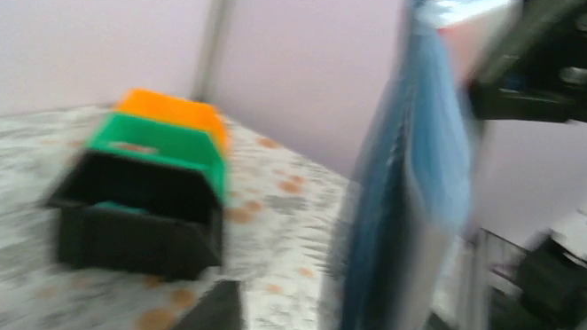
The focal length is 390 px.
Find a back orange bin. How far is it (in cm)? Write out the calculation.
Location: (146, 104)
Endpoints: (129, 94), (226, 134)
Apparent size = sqrt((226 - 129)**2 + (134 - 94)**2) = 105 px
True size ~ 17.0 cm
Depth = focal length * true size / apparent size = 390 * 17.0 / 105 = 63.1 cm
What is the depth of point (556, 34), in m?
0.136
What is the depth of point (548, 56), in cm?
15.5
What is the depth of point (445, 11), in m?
0.105
